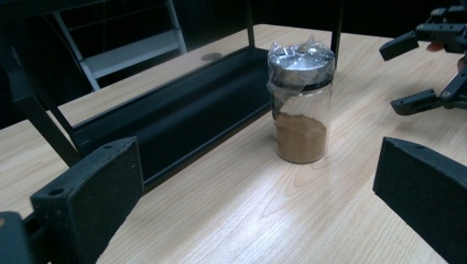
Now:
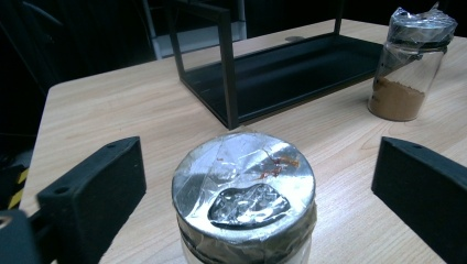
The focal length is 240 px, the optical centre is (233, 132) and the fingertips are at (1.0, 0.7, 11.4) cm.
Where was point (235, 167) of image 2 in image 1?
out of view
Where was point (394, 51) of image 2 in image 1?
[278, 94]
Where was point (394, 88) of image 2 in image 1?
[292, 131]
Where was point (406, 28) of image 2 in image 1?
[283, 70]
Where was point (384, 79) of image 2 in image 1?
[282, 117]
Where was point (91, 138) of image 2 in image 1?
out of view
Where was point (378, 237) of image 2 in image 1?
out of view
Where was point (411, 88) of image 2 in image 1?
[314, 120]
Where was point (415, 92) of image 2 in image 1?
[316, 129]
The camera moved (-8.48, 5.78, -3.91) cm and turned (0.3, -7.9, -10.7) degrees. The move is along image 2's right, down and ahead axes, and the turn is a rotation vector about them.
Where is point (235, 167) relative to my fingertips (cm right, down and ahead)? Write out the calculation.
Match in image 1: out of view, so can't triangulate
Depth by eye ≈ 9.2 cm
Right of the camera = (x − centre x) × depth / focal length = (235 − 233) × 9.2 / 240 = 0.1 cm
Down from the camera = (y − centre y) × depth / focal length = (167 − 132) × 9.2 / 240 = 1.3 cm
From the fingertips = (right, down, depth) − fingertips = (0.1, 1.3, 9.2) − (1.0, 0.7, 11.4) = (-0.9, 0.6, -2.2) cm
Is that point where the fingertips would close? yes
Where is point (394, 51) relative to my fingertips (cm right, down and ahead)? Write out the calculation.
Match in image 1: (278, 94)
Lens distortion: small
With the camera's turn undone = (278, 94) rotated by (-0.3, 7.9, 10.7) degrees = (320, 106)
Shift in x = 320 − 394 = -74 px
Pixels from centre = 320 − 233 = 87 px
Depth = (focal length × move right − pixels from centre × move ahead) / shift = (240 × (-8.48) − 87 × (-3.91)) / (-74) = (-2035.2 − (-340.17)) / (-74) = -1695.03 / (-74) = 22.9 cm
Right of the camera ≈ 15.5 cm
Down from the camera ≈ -7.9 cm
From the fingertips = (right, down, depth) − fingertips = (15.5, -7.9, 22.9) − (1.0, 0.7, 11.4) = (14.5, -8.6, 11.5) cm
Is that point where the fingertips would close? no
